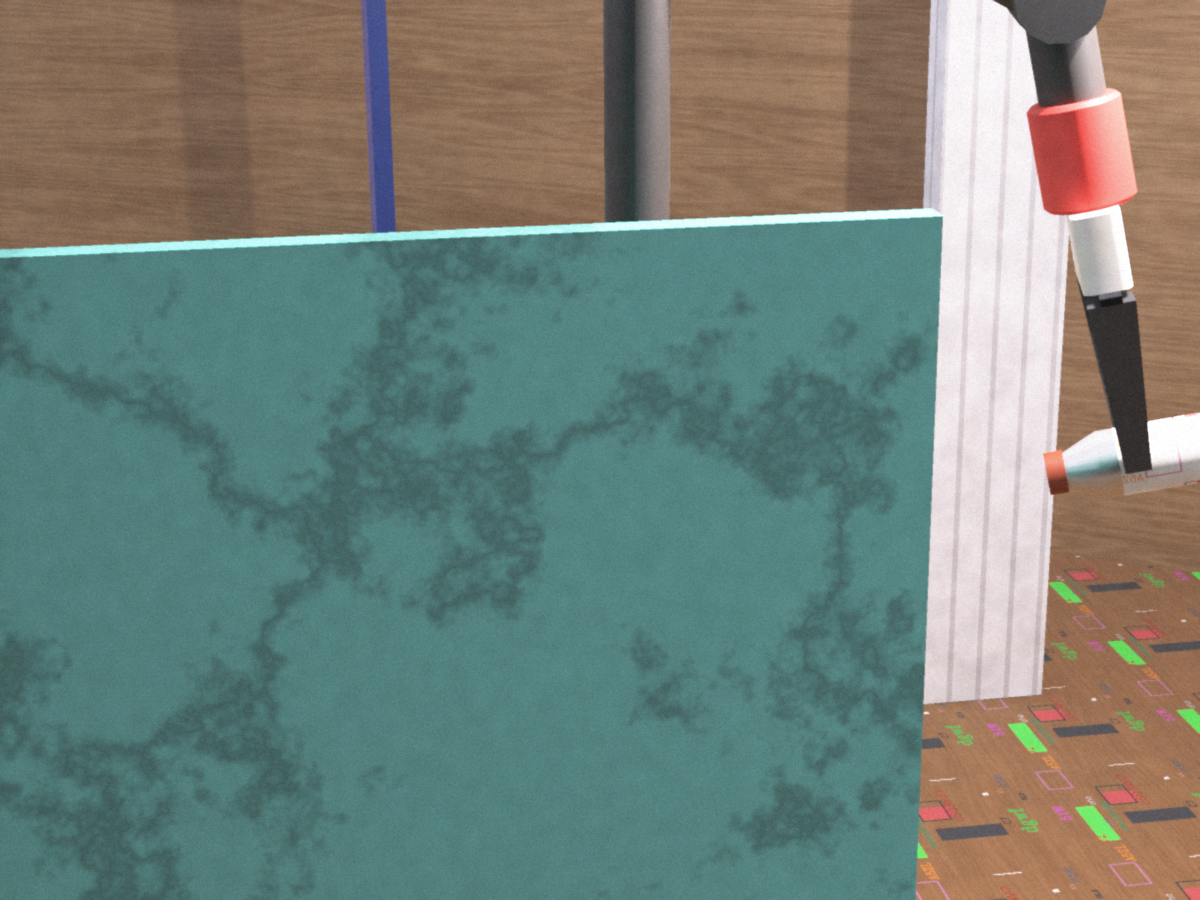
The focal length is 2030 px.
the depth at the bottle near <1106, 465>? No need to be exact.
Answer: 1.4 m
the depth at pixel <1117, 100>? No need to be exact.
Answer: 1.3 m
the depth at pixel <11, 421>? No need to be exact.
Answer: 1.1 m
